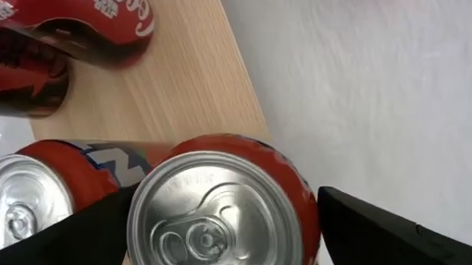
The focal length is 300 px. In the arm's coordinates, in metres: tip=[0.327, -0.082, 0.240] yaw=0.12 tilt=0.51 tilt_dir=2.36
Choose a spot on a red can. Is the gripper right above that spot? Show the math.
Red can: at (218, 226)
Going straight down, the gripper lands at: (222, 199)
Error right in the picture ≈ 0.004 m
Error up in the picture ≈ -0.006 m
Picture right, in the arm's axes = (cos(yaw), sin(yaw)) = (cos(0.12), sin(0.12)) = (0.993, 0.120)
Picture up, in the arm's axes = (-sin(yaw), cos(yaw)) = (-0.120, 0.993)
Move = error right × picture right + error up × picture up = 0.004 × (0.993, 0.120) + (-0.006) × (-0.120, 0.993) = (0.005, -0.005) m
New position = tip + move = (0.327, -0.082) + (0.005, -0.005) = (0.332, -0.087) m
Length of the move = √(0.005² + (-0.005)²) = 0.007 m
Lined up (within 0.02 m)? 0.007 < 0.02, so yes
